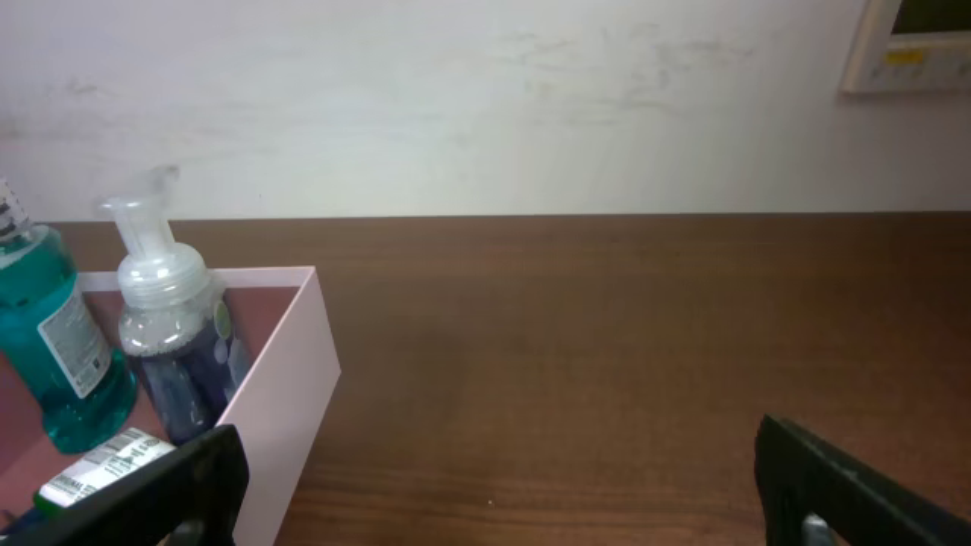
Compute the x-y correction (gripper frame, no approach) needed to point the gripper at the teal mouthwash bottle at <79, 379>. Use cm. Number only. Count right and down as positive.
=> (-25.0, 11.5)
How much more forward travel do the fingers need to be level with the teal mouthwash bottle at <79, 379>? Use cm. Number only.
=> 17.3
